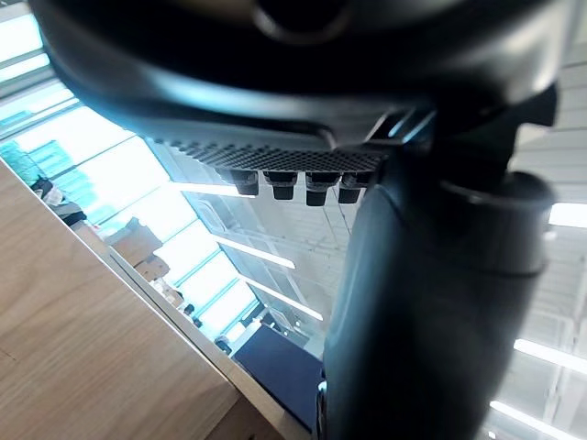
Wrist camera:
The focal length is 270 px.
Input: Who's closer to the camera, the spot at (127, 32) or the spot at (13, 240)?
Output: The spot at (127, 32).
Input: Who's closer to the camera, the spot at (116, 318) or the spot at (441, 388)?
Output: The spot at (441, 388).
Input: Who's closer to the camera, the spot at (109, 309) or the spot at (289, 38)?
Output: The spot at (289, 38).
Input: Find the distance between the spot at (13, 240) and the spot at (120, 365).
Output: 13.1 cm.
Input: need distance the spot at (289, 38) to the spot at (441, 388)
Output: 6.3 cm.
